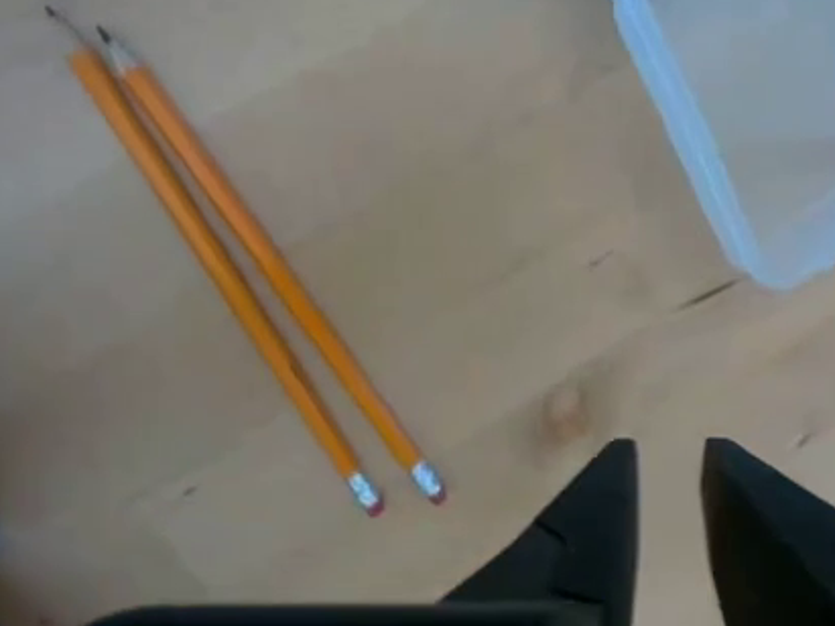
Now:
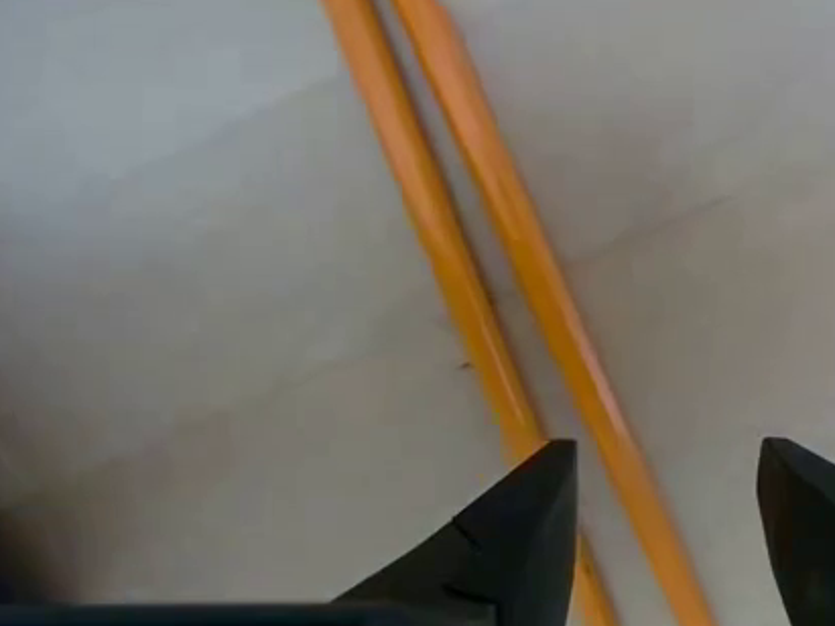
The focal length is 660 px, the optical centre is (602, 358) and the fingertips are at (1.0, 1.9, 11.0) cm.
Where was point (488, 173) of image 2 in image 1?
[230, 214]
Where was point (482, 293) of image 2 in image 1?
[237, 277]
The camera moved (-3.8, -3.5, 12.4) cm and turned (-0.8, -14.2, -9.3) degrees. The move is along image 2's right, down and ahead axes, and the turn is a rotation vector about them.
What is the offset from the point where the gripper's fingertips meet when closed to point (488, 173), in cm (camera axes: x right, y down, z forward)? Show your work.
Same point in image 1: (230, 214)
Lens distortion: too large to triangulate
Estimated depth ≈ 12.0 cm
Right of the camera = (x − centre x) × depth ÷ focal length = (488 − 602) × 12.0 ÷ 660 = -2.1 cm
Down from the camera = (y − centre y) × depth ÷ focal length = (173 − 358) × 12.0 ÷ 660 = -3.4 cm
From the fingertips = (right, down, depth) − fingertips = (-2.1, -3.4, 12.0) − (1.0, 1.9, 11.0) = (-3.1, -5.3, 1.0) cm
Between the fingers? no
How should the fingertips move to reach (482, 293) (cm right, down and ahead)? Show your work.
Same point in image 1: (237, 277)
Lens distortion: small
Corrected for the turn = (237, 277) rotated by (0.8, 14.2, 9.3) degrees = (443, 235)
Shift in y = 235 − 293 = -58 px
Pixels from centre = 235 − 358 = -123 px
Depth = (focal length × move down − pixels from centre × move ahead) ÷ shift = (660 × (-3.5) − (-123) × 12.4) ÷ (-58) = (-2310 − (-1525.2)) ÷ (-58) = -784.8 ÷ (-58) = 13.5 cm
Right of the camera = (x − centre x) × depth ÷ focal length = (482 − 602) × 13.5 ÷ 660 = -2.5 cm
Down from the camera = (y − centre y) × depth ÷ focal length = (293 − 358) × 13.5 ÷ 660 = -1.3 cm
From the fingertips = (right, down, depth) − fingertips = (-2.5, -1.3, 13.5) − (1.0, 1.9, 11.0) = (-3.5, -3.2, 2.5) cm
Between the fingers? no
